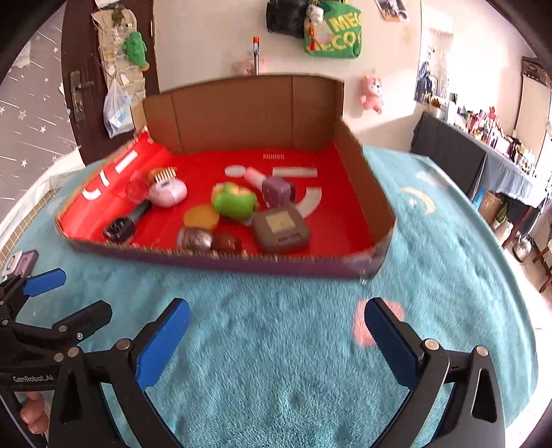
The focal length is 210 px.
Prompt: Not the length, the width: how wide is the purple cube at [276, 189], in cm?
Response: 3.6 cm

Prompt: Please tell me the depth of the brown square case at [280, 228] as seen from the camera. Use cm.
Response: 18.9 cm

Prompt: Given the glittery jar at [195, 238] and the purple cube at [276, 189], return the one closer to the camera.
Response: The glittery jar

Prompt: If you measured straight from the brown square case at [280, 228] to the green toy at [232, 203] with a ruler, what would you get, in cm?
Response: 5.4 cm

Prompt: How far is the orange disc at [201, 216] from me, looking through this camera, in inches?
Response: 8.0 in

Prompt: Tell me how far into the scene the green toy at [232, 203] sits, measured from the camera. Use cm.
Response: 19.9 cm

